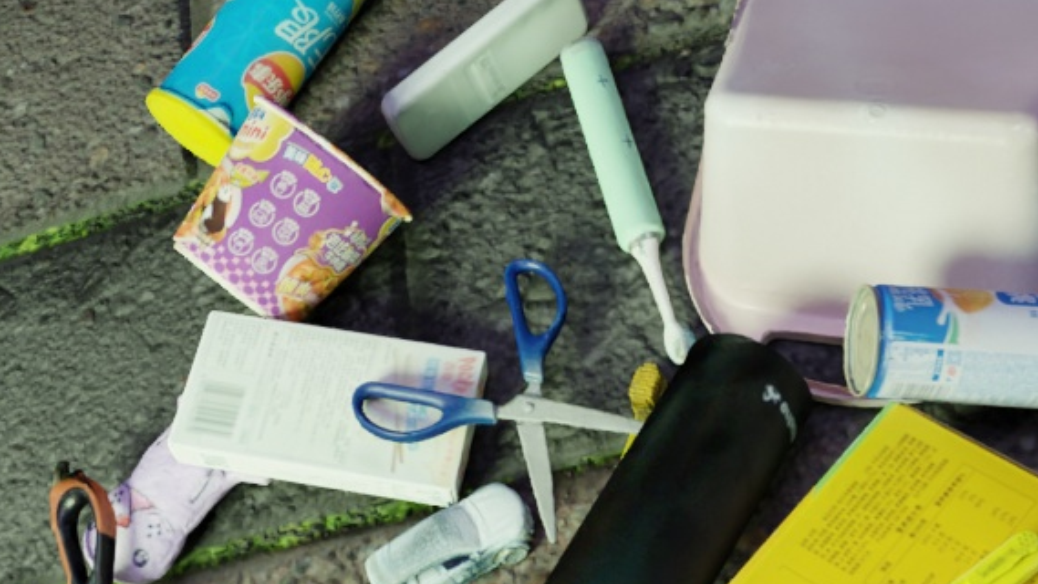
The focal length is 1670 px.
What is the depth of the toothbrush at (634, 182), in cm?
92.2
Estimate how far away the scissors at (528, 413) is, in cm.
86.4
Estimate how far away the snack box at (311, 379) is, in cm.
89.6
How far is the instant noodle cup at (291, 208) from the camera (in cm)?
94.2
